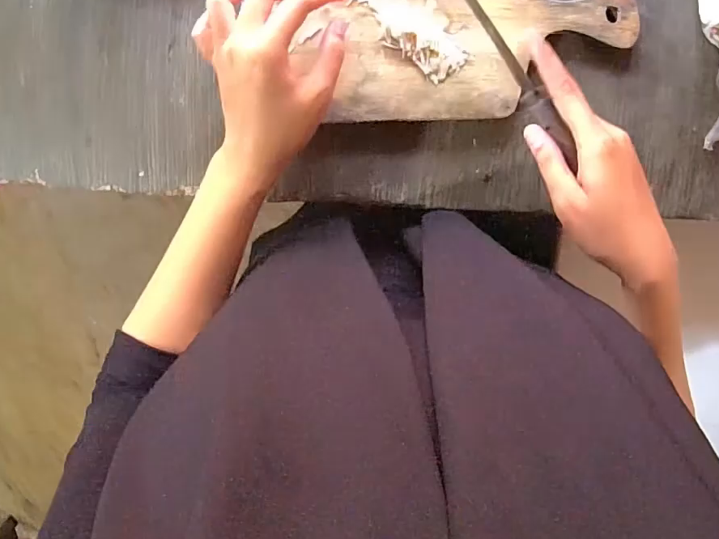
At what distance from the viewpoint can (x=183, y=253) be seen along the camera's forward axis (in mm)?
337

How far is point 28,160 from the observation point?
1.310 ft

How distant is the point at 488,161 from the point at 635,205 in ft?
0.451

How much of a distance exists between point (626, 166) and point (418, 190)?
16.7 cm

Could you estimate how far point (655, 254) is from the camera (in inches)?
10.73

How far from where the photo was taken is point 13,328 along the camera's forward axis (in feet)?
4.867

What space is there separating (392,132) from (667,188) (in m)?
0.249

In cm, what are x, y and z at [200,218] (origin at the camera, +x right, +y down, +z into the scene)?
(-10.9, -3.3, 33.1)

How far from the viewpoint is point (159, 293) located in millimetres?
343

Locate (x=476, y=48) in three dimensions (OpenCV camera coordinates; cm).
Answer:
(8.8, -16.1, 33.7)

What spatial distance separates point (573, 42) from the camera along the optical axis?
34.1cm

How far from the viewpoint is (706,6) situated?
31.3 centimetres

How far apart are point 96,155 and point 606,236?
40.9cm

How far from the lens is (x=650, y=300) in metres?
0.278

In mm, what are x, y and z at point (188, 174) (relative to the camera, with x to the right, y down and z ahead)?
(-144, -76, 398)

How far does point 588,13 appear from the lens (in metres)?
0.321

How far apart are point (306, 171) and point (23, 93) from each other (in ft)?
0.957

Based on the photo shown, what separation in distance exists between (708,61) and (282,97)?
36.8 centimetres
